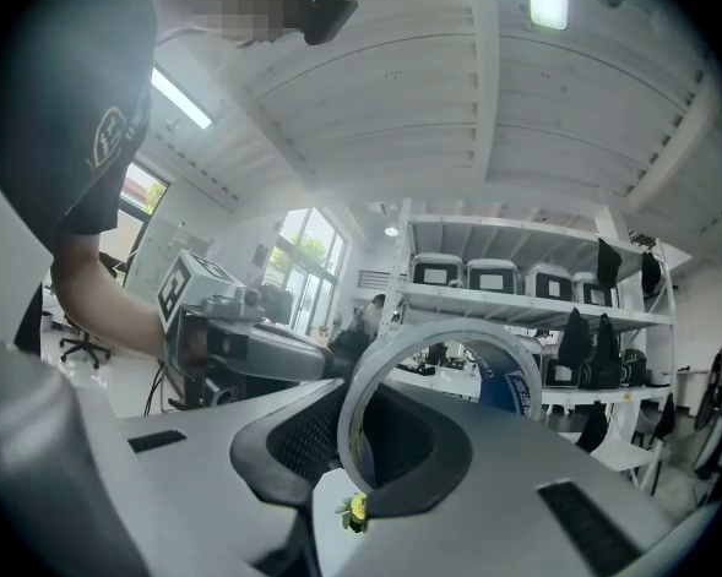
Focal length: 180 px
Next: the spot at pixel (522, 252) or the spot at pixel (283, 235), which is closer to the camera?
the spot at pixel (522, 252)

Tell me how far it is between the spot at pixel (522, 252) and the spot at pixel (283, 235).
4.60 m

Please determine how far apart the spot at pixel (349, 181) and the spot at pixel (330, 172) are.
0.28 m

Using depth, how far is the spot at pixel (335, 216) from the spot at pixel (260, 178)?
3.38 m

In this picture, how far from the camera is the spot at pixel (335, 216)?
5.52 m

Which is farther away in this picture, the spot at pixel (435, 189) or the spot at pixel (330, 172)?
the spot at pixel (330, 172)

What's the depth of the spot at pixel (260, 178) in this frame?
2.27 m

